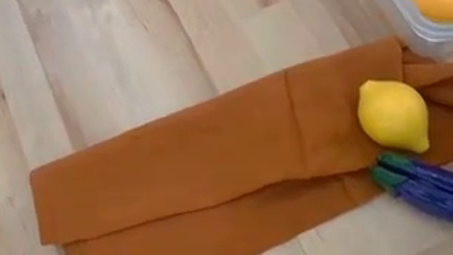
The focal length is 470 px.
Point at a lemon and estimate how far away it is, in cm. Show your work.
Location: (393, 105)
Edge pixels: (358, 116), (427, 116)
Apparent span = 427 - 358 = 69 px
Actual span ≈ 4.7 cm
Distance = focal length · actual span / apparent span = 470 · 4.7 / 69 = 32.0 cm
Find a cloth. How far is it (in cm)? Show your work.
Location: (204, 186)
Edge pixels: (265, 77), (323, 220)
Apparent span = √((323 - 265)² + (220 - 77)²) = 154 px
Actual span ≈ 12.6 cm
Distance = focal length · actual span / apparent span = 470 · 12.6 / 154 = 38.5 cm
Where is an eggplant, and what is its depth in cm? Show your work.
Location: (440, 192)
Edge pixels: (419, 209), (434, 167)
Apparent span = √((434 - 419)² + (209 - 167)²) = 45 px
Actual span ≈ 3.1 cm
Distance = focal length · actual span / apparent span = 470 · 3.1 / 45 = 32.4 cm
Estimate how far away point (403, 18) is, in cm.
31.8
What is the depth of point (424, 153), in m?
0.345
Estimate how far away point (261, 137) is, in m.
0.370
